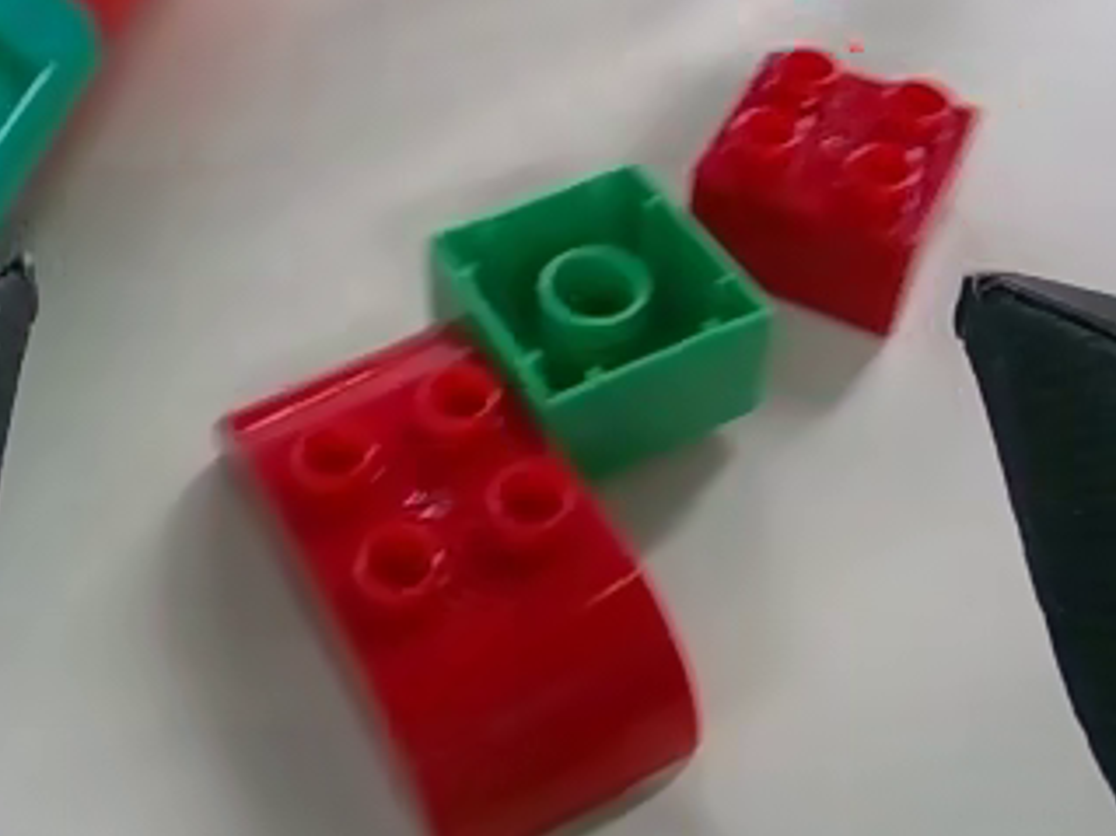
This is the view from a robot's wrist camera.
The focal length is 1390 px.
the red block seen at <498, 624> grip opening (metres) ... 0.030
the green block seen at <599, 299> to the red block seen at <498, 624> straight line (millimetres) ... 52
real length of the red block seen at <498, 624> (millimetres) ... 58
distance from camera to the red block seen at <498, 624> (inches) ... 5.5
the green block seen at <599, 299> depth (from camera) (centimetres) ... 17.8
